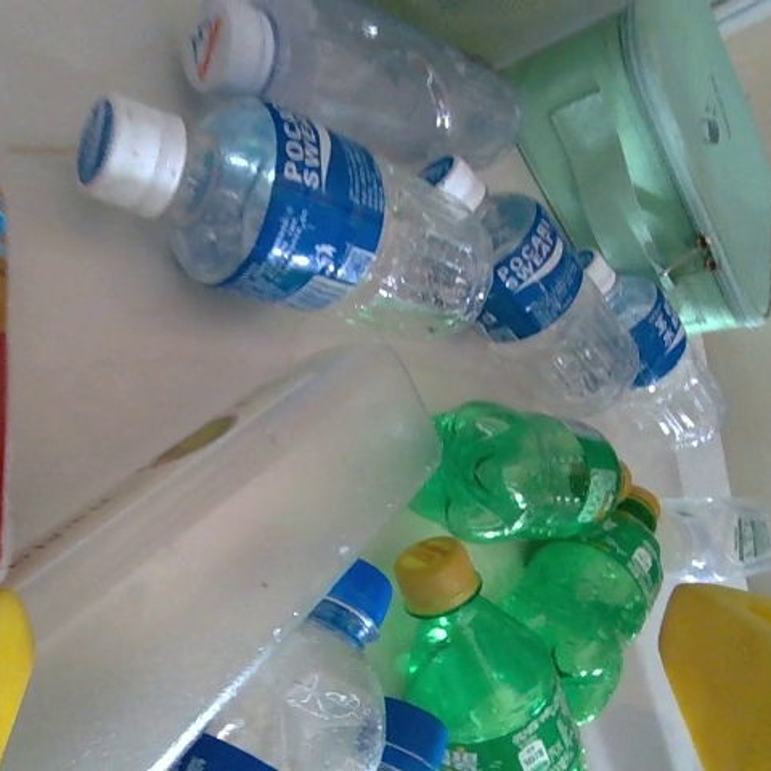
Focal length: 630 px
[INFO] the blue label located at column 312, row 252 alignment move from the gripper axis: 0.9 centimeters left and 2.3 centimeters up.
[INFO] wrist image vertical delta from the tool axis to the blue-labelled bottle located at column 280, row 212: 3.7 centimeters up.
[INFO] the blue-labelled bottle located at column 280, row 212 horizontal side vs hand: Left.
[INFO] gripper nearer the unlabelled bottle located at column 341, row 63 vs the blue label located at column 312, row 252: The blue label.
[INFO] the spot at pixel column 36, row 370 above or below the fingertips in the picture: Above.
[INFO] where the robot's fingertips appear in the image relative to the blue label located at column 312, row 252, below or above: Below.
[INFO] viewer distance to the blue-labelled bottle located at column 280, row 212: 18.6 centimeters.
